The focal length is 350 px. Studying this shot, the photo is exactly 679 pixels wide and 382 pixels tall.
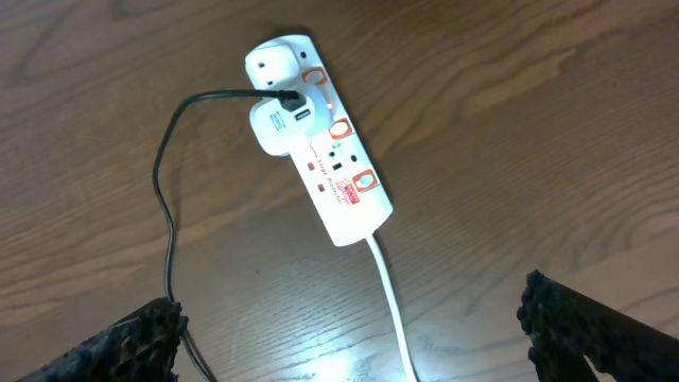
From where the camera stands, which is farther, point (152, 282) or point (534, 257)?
point (152, 282)

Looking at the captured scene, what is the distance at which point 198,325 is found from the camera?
0.364 metres

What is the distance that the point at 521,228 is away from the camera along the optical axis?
0.334 metres

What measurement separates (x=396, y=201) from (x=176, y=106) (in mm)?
248

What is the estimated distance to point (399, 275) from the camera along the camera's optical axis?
0.345 meters

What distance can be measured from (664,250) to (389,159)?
0.896 feet

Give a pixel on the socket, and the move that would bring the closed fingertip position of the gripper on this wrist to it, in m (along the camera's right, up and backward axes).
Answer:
(340, 181), offset (0.004, 0.042, -0.226)

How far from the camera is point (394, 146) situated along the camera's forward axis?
0.342 meters

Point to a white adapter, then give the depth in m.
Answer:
(278, 125), 0.292 m

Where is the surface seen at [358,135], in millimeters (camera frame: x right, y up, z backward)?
(22, 54, -344)

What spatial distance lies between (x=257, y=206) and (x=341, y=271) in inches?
4.27

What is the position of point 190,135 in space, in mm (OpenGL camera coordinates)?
(-153, 56, -359)

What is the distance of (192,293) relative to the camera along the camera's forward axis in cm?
36.4

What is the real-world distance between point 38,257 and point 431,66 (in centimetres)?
46.8

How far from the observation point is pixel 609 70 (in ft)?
1.066

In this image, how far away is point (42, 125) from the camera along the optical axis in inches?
14.69

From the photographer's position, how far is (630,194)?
32.5 centimetres

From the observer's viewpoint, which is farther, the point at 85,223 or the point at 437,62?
the point at 85,223

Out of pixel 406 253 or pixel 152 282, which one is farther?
pixel 152 282

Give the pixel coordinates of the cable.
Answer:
(163, 206)
